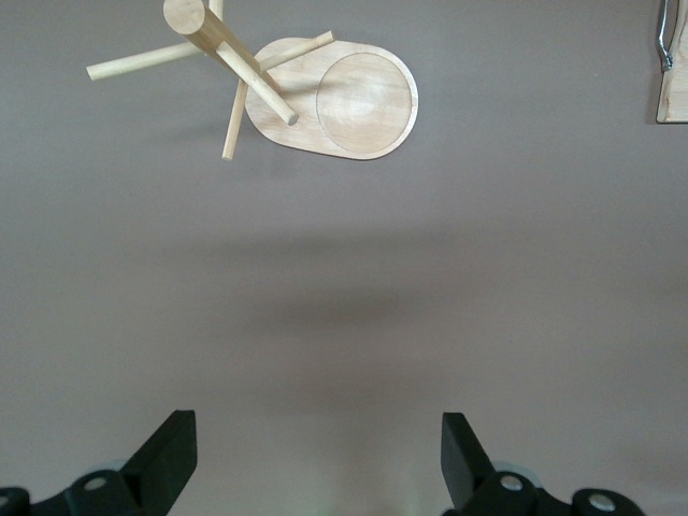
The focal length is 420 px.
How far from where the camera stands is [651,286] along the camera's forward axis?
587mm

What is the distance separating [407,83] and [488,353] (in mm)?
391

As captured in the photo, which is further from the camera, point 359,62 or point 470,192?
point 470,192

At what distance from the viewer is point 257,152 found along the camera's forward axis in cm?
53.7

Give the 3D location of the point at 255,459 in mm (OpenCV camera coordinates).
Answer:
(-145, 311, 655)

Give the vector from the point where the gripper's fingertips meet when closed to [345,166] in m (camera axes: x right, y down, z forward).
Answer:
(0.008, -0.188, 0.378)

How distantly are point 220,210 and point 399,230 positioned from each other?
24.1 cm

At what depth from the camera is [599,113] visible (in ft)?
1.731

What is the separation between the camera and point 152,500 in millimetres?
117

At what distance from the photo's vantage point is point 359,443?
64.9 centimetres

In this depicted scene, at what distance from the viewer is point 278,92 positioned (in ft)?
1.684

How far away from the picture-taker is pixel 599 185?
1.807ft

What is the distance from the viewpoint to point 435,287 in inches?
23.04

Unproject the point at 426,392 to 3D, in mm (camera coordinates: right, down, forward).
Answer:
(119, 197, 628)

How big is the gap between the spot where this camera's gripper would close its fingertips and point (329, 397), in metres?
0.485

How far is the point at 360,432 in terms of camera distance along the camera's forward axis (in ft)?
2.114

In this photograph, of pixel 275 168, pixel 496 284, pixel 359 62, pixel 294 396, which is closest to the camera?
pixel 359 62

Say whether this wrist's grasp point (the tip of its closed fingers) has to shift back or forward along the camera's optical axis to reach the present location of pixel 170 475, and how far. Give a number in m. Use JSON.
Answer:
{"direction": "back", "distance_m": 0.036}

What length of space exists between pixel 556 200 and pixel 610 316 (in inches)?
7.67

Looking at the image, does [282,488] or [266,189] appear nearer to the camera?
[266,189]

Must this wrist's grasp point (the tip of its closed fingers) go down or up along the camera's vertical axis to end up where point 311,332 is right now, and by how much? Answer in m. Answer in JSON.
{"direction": "down", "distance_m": 0.039}

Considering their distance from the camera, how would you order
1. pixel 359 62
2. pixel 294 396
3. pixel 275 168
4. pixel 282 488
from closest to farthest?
pixel 359 62, pixel 275 168, pixel 294 396, pixel 282 488

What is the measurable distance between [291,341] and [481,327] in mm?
274

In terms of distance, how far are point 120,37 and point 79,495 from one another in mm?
560

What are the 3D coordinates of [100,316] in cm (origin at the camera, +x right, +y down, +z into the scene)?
(-35.3, 7.7, 59.2)

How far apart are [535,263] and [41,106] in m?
0.679

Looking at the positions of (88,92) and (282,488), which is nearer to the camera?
(88,92)
